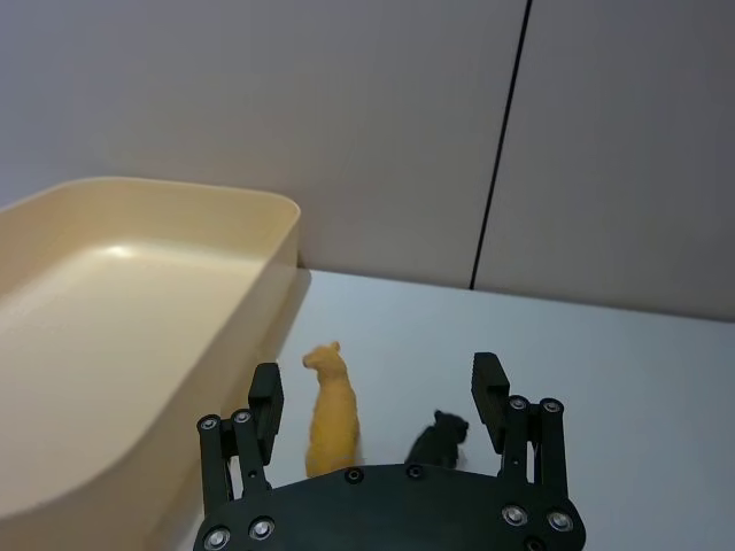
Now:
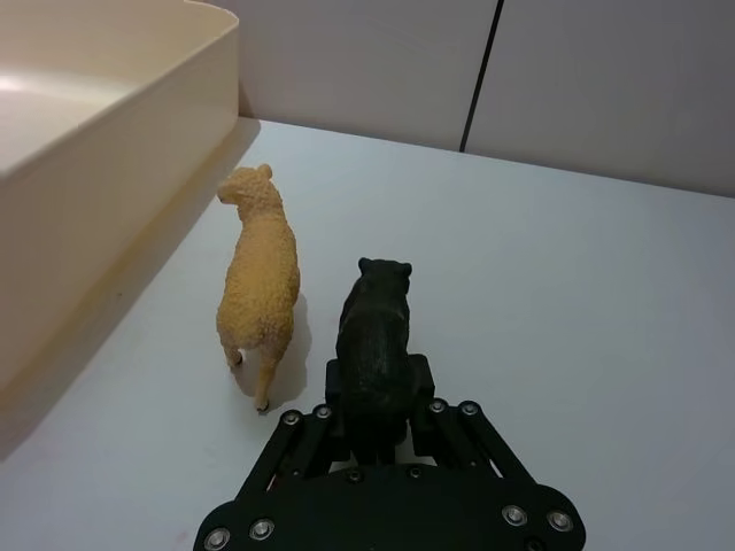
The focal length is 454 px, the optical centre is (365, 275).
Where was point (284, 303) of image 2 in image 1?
[350, 450]
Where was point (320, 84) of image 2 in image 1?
[358, 243]
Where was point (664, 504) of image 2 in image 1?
out of view
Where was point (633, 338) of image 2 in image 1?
[610, 455]
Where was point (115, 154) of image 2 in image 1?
[231, 339]
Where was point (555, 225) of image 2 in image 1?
[549, 355]
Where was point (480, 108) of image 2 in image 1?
[484, 257]
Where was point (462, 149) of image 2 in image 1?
[471, 287]
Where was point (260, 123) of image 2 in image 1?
[310, 273]
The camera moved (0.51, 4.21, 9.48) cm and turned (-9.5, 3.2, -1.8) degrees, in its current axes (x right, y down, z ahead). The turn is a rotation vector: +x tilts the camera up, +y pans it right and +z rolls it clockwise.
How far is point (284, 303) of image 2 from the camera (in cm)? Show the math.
Same point in image 1: (350, 450)
Lens distortion: small
With the camera's turn undone = (350, 450) rotated by (9.5, -3.2, 1.8) degrees = (322, 368)
Disparity in y = 368 - 303 = 65 px
Pixels from centre = 368 - 275 = 93 px
Depth = (focal length * move down - pixels from centre * move ahead) / disparity = (454 * 4.21 - 93 * 9.48) / 65 = (1911.34 - 881.64) / 65 = 1029.7 / 65 = 15.8 cm
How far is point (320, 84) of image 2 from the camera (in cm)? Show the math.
Same point in image 1: (358, 243)
Lens distortion: small
With the camera's turn undone = (358, 243) rotated by (9.5, -3.2, 1.8) degrees = (334, 165)
Disparity in y = 165 - 84 = 81 px
Pixels from centre = 165 - 275 = -110 px
Depth = (focal length * move down - pixels from centre * move ahead) / disparity = (454 * 4.21 - (-110) * 9.48) / 81 = (1911.34 - (-1042.8)) / 81 = 2954.14 / 81 = 36.5 cm
